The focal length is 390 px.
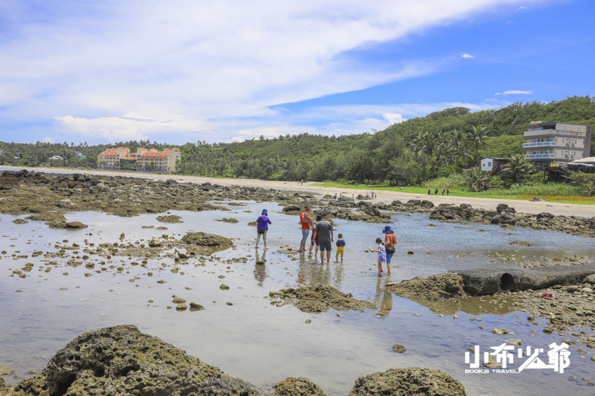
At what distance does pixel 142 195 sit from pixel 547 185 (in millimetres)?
60448

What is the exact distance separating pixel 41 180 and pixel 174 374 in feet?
178

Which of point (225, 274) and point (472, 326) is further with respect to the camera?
point (225, 274)

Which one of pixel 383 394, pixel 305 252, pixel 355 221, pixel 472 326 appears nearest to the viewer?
pixel 383 394

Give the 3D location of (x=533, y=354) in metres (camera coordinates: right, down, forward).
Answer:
(4.67, 3.09, 7.75)

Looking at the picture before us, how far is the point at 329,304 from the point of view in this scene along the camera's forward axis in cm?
1040

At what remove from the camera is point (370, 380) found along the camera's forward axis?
5.87 m

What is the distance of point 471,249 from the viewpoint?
70.3ft

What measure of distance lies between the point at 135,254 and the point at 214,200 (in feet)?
115

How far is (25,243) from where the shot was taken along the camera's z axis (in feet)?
53.9

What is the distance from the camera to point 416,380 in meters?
5.54

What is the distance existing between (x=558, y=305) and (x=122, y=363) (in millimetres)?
11140

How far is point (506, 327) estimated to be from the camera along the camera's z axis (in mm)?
9242

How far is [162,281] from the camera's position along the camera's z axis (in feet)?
38.5

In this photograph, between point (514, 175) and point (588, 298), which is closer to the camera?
point (588, 298)

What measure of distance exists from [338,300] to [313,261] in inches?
223

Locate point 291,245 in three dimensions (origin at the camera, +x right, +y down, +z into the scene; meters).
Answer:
(-0.30, 2.46, 20.14)

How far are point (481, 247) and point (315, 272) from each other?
13.0 metres

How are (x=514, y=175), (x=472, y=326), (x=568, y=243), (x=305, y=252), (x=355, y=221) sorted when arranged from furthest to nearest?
1. (x=514, y=175)
2. (x=355, y=221)
3. (x=568, y=243)
4. (x=305, y=252)
5. (x=472, y=326)

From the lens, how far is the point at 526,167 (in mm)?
68625

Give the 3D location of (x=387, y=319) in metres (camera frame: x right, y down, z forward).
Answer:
(2.20, 2.97, 9.54)

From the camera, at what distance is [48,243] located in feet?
54.5

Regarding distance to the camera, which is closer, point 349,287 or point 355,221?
point 349,287
